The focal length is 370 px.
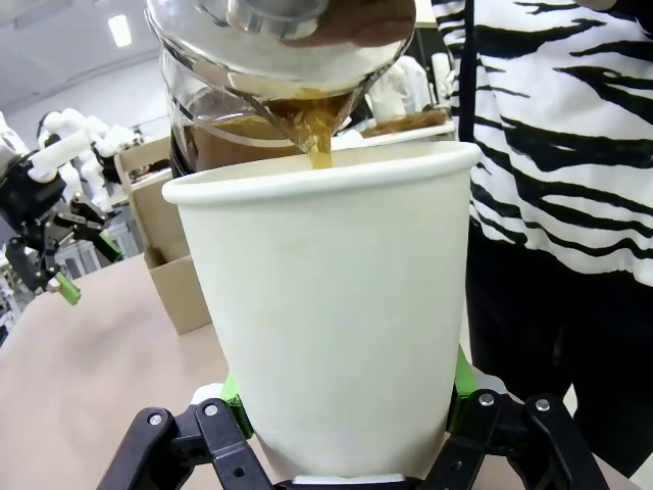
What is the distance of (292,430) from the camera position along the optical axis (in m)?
0.087

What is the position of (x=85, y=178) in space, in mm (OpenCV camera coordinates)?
(-1792, -555, 2328)

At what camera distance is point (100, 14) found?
2.528m

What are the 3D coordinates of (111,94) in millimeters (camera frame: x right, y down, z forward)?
(-3367, -2486, 4797)

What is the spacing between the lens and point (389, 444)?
0.088m

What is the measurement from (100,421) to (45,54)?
4454 mm

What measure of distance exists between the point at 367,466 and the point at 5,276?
2.497 m

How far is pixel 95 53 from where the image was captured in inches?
145.53

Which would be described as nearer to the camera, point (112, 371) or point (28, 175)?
point (28, 175)

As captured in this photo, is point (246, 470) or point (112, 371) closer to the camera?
point (246, 470)

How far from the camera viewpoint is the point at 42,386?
0.354 metres

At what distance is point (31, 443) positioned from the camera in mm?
260

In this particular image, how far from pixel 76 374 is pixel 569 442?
49.0 centimetres

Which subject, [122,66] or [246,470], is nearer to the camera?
[246,470]

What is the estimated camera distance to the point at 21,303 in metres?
1.687

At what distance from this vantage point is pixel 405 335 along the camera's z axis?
0.247 ft

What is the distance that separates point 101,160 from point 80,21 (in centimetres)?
164.1

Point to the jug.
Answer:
(277,50)

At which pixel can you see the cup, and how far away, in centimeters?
(332, 307), 7.0 centimeters
